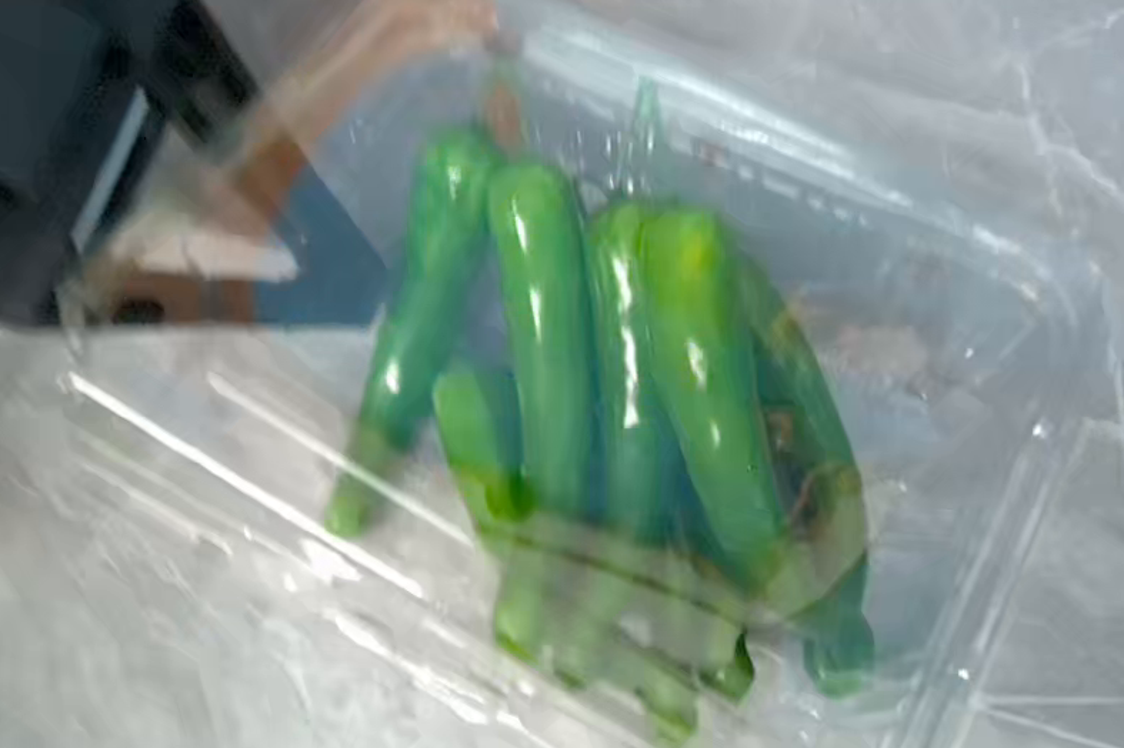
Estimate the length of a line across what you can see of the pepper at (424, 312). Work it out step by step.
Actual size ≈ 10.1 cm
Endpoints: (369, 524), (473, 128)
Apparent size = sqrt((473 - 369)^2 + (524 - 128)^2) = 409 px
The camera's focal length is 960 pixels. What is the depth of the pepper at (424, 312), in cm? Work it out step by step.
Distance from the camera = focal length * actual size / apparent size = 960 * 10.1 / 409 = 23.7 cm
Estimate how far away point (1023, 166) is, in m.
0.28
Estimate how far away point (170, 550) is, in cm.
25.2
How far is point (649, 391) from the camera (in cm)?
20.3
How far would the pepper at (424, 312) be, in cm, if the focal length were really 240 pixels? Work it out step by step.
Distance from the camera = focal length * actual size / apparent size = 240 * 10.1 / 409 = 5.9 cm
